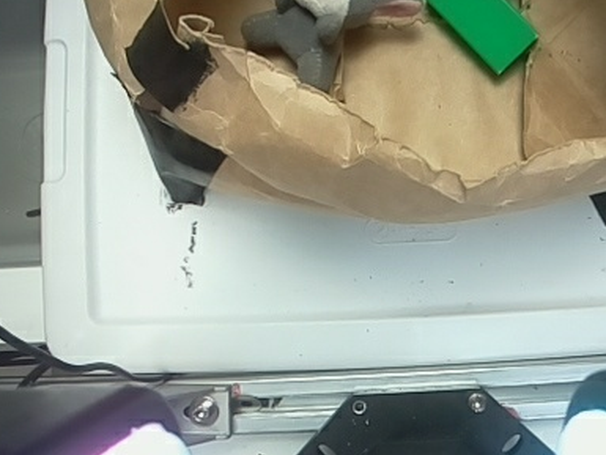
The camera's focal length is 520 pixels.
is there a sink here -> no
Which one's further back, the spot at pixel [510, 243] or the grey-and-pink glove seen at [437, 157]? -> This photo doesn't show any grey-and-pink glove.
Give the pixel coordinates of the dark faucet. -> There isn't a dark faucet in this view.
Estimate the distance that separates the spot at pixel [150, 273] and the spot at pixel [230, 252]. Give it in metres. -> 0.046 metres
